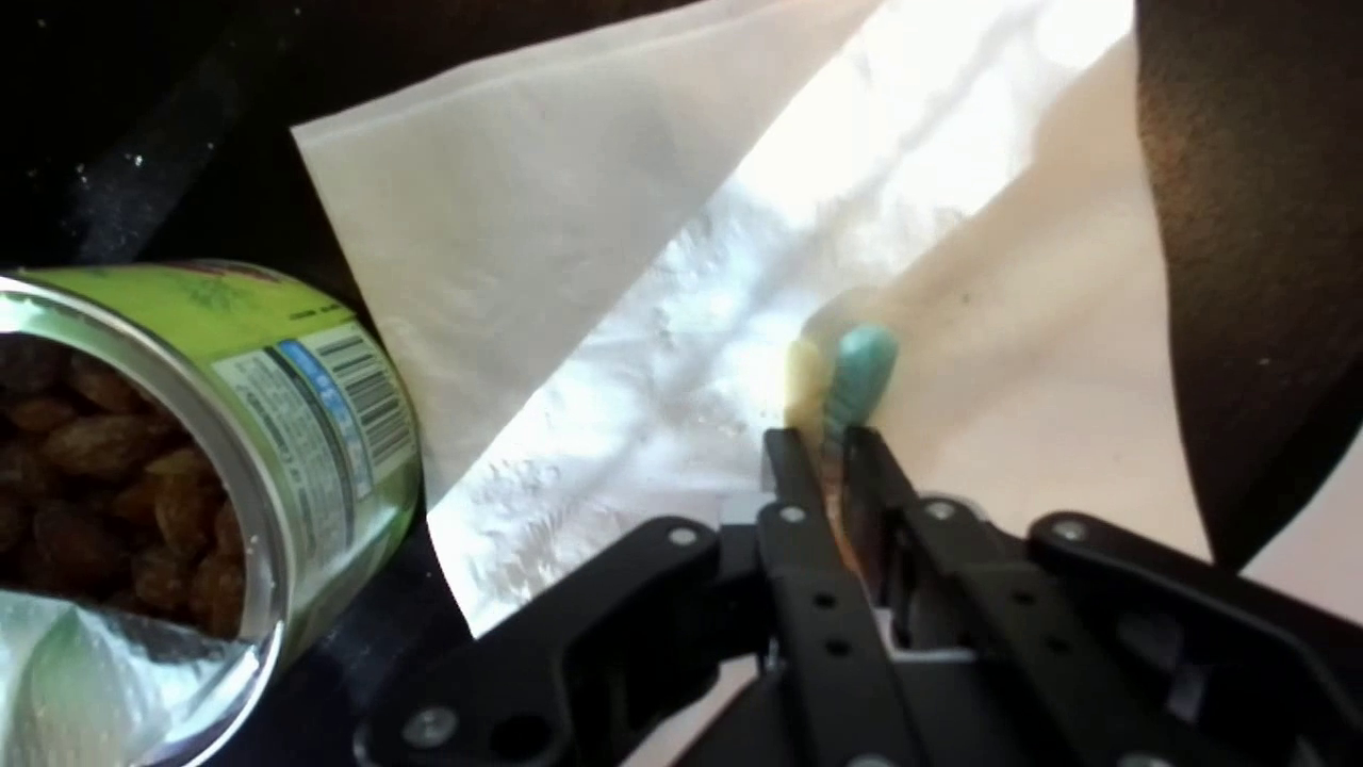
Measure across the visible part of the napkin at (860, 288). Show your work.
True span ~ 16.9 cm
Edge pixels: (384, 339), (1160, 256)
Span in pixels = sqrt((1160 - 384)**2 + (339 - 256)**2) = 780 px
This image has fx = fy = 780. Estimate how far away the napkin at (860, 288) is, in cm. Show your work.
Depth = focal length * true span / span in pixels = 780 * 16.9 / 780 = 16.9 cm
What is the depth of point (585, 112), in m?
0.16
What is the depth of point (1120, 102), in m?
0.16
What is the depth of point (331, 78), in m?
0.16
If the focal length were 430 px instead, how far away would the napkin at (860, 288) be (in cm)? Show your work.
Depth = focal length * true span / span in pixels = 430 * 16.9 / 780 = 9.3 cm
